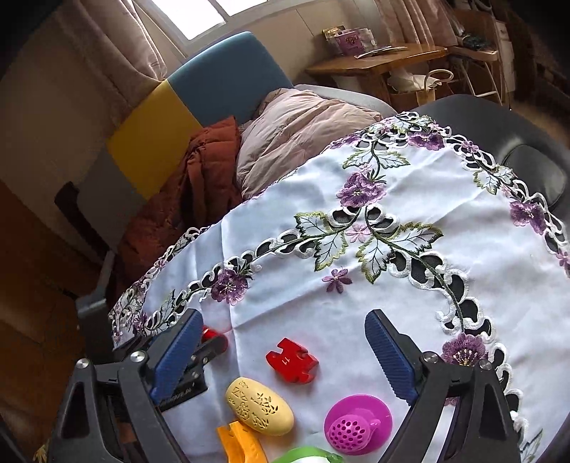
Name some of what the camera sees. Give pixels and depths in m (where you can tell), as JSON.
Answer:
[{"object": "wooden desk", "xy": [378, 61]}, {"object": "magenta strainer toy", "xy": [358, 424], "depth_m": 0.102}, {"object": "dark table", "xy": [499, 121]}, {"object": "capsule", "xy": [210, 334], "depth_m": 0.222}, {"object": "yellow perforated egg-shaped case", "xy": [259, 406], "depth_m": 0.150}, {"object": "blue-and-yellow sofa", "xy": [200, 93], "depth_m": 0.607}]

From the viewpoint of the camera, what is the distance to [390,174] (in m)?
0.249

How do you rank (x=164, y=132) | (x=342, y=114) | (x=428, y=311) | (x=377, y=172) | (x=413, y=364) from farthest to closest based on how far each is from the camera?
1. (x=164, y=132)
2. (x=342, y=114)
3. (x=377, y=172)
4. (x=428, y=311)
5. (x=413, y=364)

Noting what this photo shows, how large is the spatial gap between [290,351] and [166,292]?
0.265 meters

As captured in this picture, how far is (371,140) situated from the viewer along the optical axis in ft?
0.996

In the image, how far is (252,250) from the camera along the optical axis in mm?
294

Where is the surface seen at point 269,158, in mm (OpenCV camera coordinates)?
(-30, -195, 443)

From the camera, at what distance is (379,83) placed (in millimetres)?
528

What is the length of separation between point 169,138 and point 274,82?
0.443 meters

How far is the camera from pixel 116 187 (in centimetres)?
71.2

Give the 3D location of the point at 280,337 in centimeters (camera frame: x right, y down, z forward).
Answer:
(-0.3, 8.8, 20.7)

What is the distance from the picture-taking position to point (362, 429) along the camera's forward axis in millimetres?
99

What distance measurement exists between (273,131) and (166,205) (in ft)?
1.332

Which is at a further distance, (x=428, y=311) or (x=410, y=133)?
(x=410, y=133)

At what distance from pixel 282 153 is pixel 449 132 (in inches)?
12.81

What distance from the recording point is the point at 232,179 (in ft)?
1.722

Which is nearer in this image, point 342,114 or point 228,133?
point 342,114

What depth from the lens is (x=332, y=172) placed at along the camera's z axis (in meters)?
0.300
